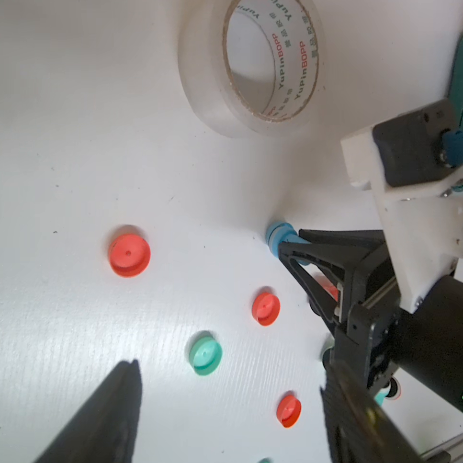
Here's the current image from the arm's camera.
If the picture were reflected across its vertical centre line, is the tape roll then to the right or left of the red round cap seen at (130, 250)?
Left
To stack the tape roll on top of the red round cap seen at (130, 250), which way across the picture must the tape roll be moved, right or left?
Left
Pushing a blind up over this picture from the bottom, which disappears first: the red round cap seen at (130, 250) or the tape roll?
The red round cap
